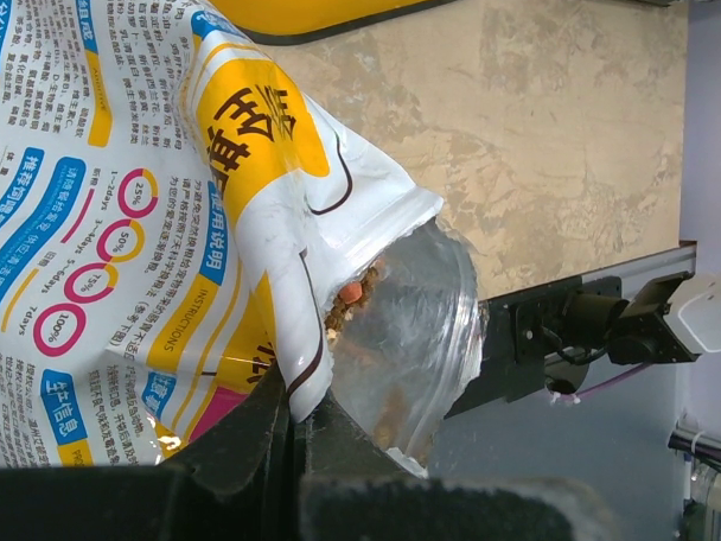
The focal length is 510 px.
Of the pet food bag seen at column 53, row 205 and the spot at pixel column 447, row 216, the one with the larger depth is the spot at pixel column 447, row 216.
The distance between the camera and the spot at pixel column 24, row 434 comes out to 6.1 inches.
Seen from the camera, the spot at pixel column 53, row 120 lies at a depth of 6.5 inches.
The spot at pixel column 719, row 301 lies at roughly 17.8 inches from the camera.
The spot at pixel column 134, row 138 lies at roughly 6.3 inches from the camera.
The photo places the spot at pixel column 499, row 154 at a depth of 21.6 inches.
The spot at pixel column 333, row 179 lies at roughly 6.8 inches from the camera.
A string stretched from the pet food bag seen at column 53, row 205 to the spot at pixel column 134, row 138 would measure 1.4 inches.
